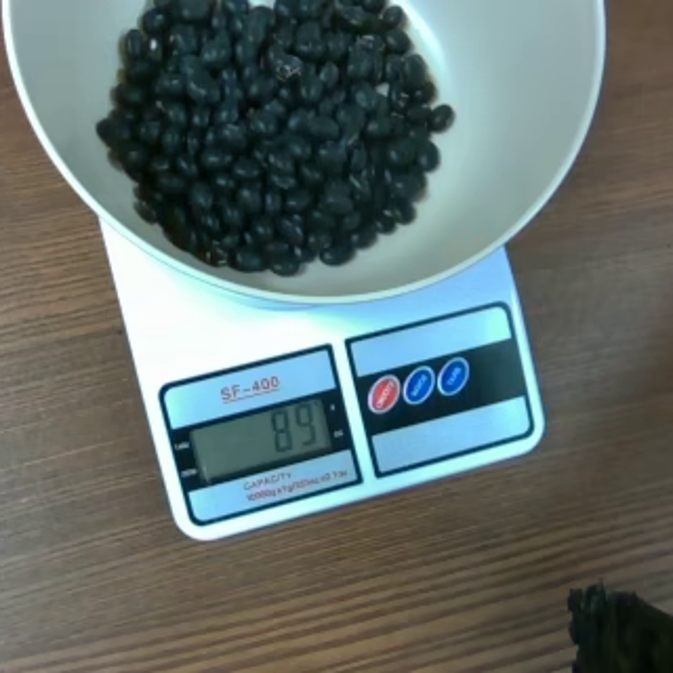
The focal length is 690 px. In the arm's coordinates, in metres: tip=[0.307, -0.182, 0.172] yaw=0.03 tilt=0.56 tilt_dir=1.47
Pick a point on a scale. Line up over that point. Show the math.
Scale: at (327, 406)
Where the gripper would land: (239, 513)
Offset right in the image ≈ 0.032 m
Offset up in the image ≈ 0.041 m
Image right, in the arm's axes = (cos(yaw), sin(yaw)) = (cos(0.03), sin(0.03)) = (1.000, 0.030)
Image up, in the arm's axes = (-sin(yaw), cos(yaw)) = (-0.030, 1.000)
Move = offset right · image right + offset up · image up = 0.032 · (1.000, 0.030) + 0.041 · (-0.030, 1.000) = (0.031, 0.042) m
New position = tip + move = (0.307, -0.182) + (0.031, 0.042) = (0.338, -0.140) m
Distance to move = √(0.031² + 0.042²) = 0.052 m
Lined up already (within 0.02 m)? 0.052 ≥ 0.02, so no
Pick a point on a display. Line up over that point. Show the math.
Display: at (280, 434)
Where the gripper would land: (239, 513)
Offset right in the image ≈ 0.015 m
Offset up in the image ≈ 0.031 m
Image right, in the arm's axes = (cos(yaw), sin(yaw)) = (cos(0.03), sin(0.03)) = (1.000, 0.030)
Image up, in the arm's axes = (-sin(yaw), cos(yaw)) = (-0.030, 1.000)
Move = offset right · image right + offset up · image up = 0.015 · (1.000, 0.030) + 0.031 · (-0.030, 1.000) = (0.014, 0.031) m
New position = tip + move = (0.307, -0.182) + (0.014, 0.031) = (0.321, -0.151) m
Distance to move = √(0.014² + 0.031²) = 0.034 m
Lined up already (within 0.02 m)? 0.034 ≥ 0.02, so no
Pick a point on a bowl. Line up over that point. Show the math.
Bowl: at (514, 51)
Where the gripper would land: (239, 513)
Offset right in the image ≈ 0.088 m
Offset up in the image ≈ 0.157 m
Image right, in the arm's axes = (cos(yaw), sin(yaw)) = (cos(0.03), sin(0.03)) = (1.000, 0.030)
Image up, in the arm's axes = (-sin(yaw), cos(yaw)) = (-0.030, 1.000)
Move = offset right · image right + offset up · image up = 0.088 · (1.000, 0.030) + 0.157 · (-0.030, 1.000) = (0.083, 0.160) m
New position = tip + move = (0.307, -0.182) + (0.083, 0.160) = (0.390, -0.022) m
Distance to move = √(0.083² + 0.160²) = 0.180 m
Lined up already (within 0.02 m)? 0.180 ≥ 0.02, so no
